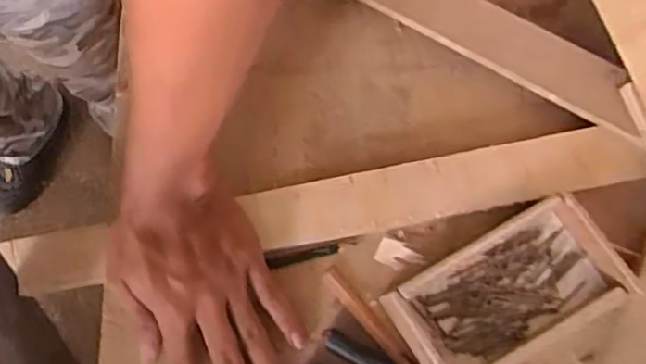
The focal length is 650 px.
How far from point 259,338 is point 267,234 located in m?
0.073

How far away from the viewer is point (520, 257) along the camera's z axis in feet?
1.588

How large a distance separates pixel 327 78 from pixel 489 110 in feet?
0.406

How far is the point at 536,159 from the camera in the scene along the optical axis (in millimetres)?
503

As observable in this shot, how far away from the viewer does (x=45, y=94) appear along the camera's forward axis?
1.107 metres

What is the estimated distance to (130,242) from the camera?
42.0 centimetres

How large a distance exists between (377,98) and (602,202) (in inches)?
7.36

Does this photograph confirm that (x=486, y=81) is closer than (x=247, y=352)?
No

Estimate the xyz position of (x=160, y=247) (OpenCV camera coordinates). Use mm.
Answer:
(-107, 44, 420)

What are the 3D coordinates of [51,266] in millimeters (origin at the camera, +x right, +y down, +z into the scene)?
(-196, 62, 447)

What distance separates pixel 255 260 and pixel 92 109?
2.695ft

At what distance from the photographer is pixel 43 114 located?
1.095 metres

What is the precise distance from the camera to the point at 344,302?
483mm

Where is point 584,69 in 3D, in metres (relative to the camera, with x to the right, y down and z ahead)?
(0.191, -0.085, 0.528)

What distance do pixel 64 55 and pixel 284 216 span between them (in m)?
0.411

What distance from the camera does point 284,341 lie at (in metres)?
0.461

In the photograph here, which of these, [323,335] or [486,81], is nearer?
[323,335]

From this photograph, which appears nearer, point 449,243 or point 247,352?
point 247,352

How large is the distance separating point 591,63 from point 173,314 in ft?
1.169

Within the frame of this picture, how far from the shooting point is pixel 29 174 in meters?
1.187

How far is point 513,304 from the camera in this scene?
469mm
